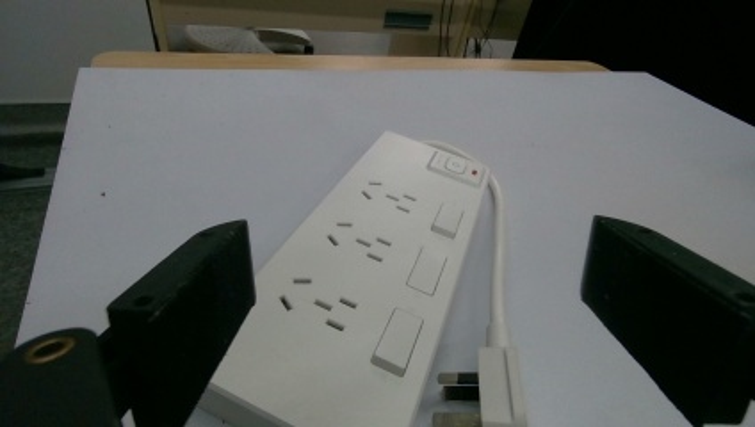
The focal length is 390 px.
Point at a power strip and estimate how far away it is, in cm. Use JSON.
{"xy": [326, 365], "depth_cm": 14.8}
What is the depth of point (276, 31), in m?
2.00
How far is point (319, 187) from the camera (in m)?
0.27
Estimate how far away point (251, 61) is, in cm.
45.6
